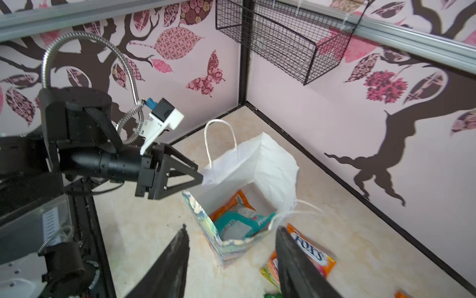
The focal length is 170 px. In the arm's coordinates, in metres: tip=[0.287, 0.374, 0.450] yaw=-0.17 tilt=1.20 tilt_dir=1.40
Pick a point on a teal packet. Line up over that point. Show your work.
Teal packet: pixel (239, 223)
Spot straight below the gripper: (228, 288)
Gap right in the picture ≈ 0.028 m
Gap up in the picture ≈ 0.116 m
Picture right, in the arm's axes = (cos(yaw), sin(yaw)) = (cos(-0.17), sin(-0.17)) = (0.986, -0.169)
Picture up, in the arm's axes = (-sin(yaw), cos(yaw)) = (0.169, 0.986)
Move = gap right × picture right + gap up × picture up = 0.028 × (0.986, -0.169) + 0.116 × (0.169, 0.986) = (0.047, 0.110) m
Target = tip + move = (0.287, 0.374) + (0.047, 0.110) = (0.334, 0.484) m
Distance to move = √(0.047² + 0.110²) = 0.120 m
Already lined up (within 0.02 m)? 0.120 ≥ 0.02, so no
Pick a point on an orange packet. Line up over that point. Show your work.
Orange packet: pixel (232, 202)
Spot straight below the gripper: (228, 288)
Gap right in the picture ≈ 0.011 m
Gap up in the picture ≈ 0.193 m
Picture right, in the arm's axes = (cos(yaw), sin(yaw)) = (cos(-0.17), sin(-0.17)) = (0.986, -0.169)
Picture up, in the arm's axes = (-sin(yaw), cos(yaw)) = (0.169, 0.986)
Move = gap right × picture right + gap up × picture up = 0.011 × (0.986, -0.169) + 0.193 × (0.169, 0.986) = (0.043, 0.188) m
Target = tip + move = (0.287, 0.374) + (0.043, 0.188) = (0.330, 0.562) m
Distance to move = √(0.043² + 0.188²) = 0.193 m
Already lined up (within 0.02 m)? 0.193 ≥ 0.02, so no
